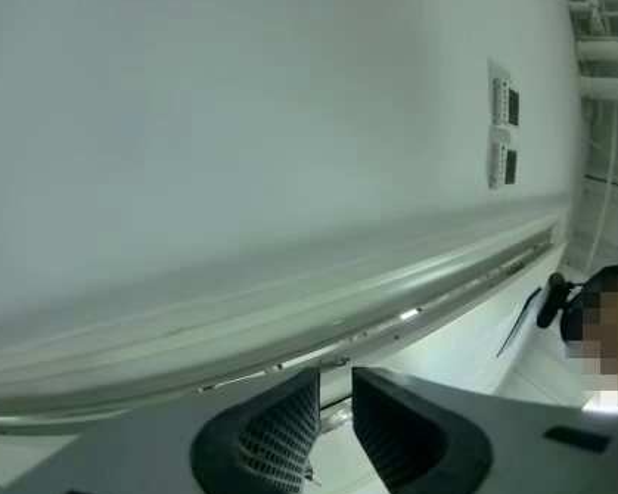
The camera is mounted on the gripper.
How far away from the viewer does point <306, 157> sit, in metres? 0.210 m
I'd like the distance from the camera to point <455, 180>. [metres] 0.280 m
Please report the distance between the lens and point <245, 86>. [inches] 6.8 in
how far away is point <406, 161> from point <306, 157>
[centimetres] 12.7 cm
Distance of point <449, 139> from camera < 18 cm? no
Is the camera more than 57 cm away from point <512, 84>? no
